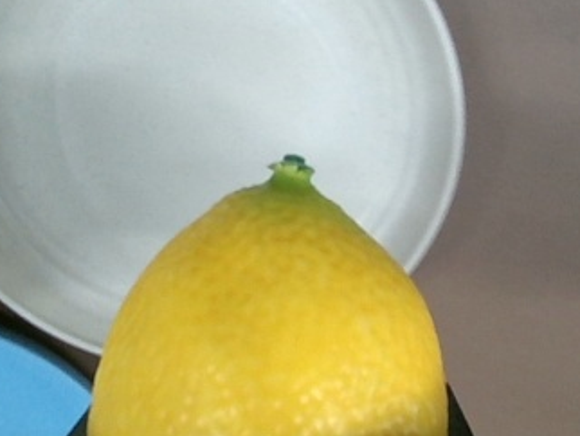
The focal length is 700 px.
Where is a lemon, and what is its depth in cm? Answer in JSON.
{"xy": [269, 422], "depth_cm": 10.3}
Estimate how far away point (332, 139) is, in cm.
28.7
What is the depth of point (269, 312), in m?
0.112
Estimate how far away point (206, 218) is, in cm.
13.5
